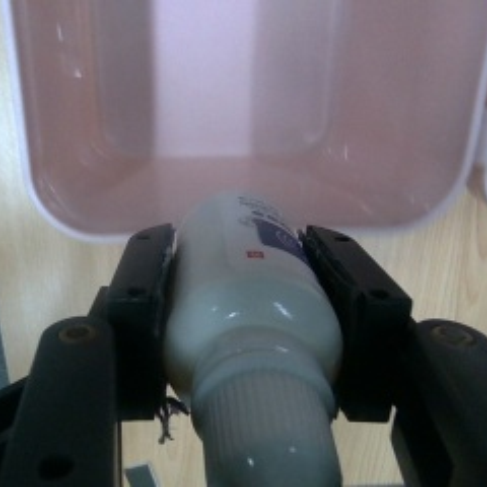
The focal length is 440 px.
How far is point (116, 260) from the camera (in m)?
0.30
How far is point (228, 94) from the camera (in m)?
0.26
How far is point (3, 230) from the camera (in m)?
0.29
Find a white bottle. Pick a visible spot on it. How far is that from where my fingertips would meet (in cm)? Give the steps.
Where the fingertips would meet: pixel (228, 268), depth ≈ 11.2 cm
White bottle: pixel (252, 333), depth ≈ 6.7 cm
Forward = object depth - fingertip depth = 6.7 - 11.2 = -4.5 cm
Right of the fingertips ≈ 0.0 cm
Down from the fingertips ≈ 0.7 cm
Total distance = sqrt(forward^2 + right^2 + down^2) = sqrt((-4.5)^2 + 0.0^2 + 0.7^2) = 4.6 cm
